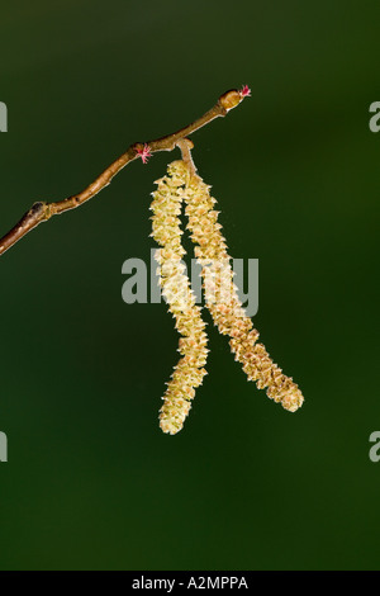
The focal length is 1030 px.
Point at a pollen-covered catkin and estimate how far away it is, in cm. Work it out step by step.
Location: (176, 301)
Edges: (169, 166), (181, 427)
Apparent size = √((181 - 169)² + (427 - 166)²) = 261 px
Actual size ≈ 5.0 cm
Distance = focal length · actual size / apparent size = 1030 · 5.0 / 261 = 19.7 cm
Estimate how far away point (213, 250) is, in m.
0.20
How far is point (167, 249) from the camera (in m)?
0.19
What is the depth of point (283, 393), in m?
0.20
